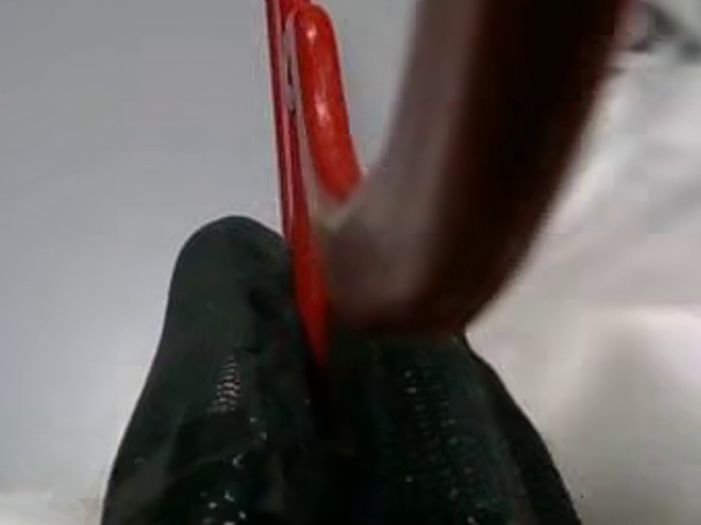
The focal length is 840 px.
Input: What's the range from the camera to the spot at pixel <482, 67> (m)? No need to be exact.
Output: 0.06 meters.
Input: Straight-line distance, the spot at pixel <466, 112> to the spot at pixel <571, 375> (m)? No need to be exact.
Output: 0.13 meters.
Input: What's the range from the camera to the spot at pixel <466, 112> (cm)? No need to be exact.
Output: 6 centimeters.
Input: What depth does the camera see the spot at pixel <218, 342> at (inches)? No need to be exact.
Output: 3 inches.
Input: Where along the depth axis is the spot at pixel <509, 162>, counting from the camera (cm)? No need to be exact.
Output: 6 centimeters.
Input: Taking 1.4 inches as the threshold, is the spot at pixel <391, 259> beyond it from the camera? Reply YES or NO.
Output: YES.
